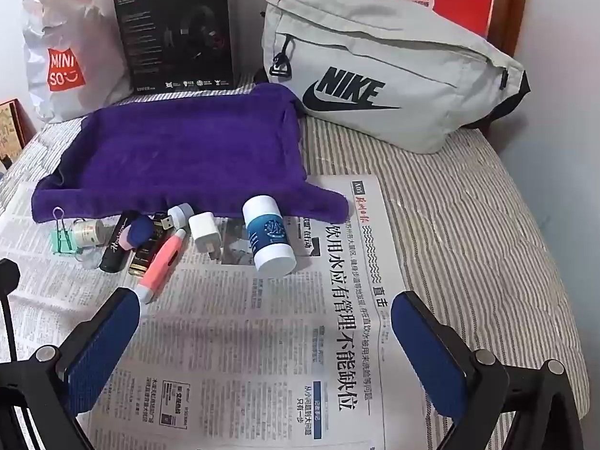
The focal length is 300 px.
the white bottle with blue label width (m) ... 0.03
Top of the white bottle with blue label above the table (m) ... 0.03
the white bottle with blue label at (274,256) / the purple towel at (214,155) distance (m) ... 0.19
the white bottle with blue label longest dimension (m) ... 0.08
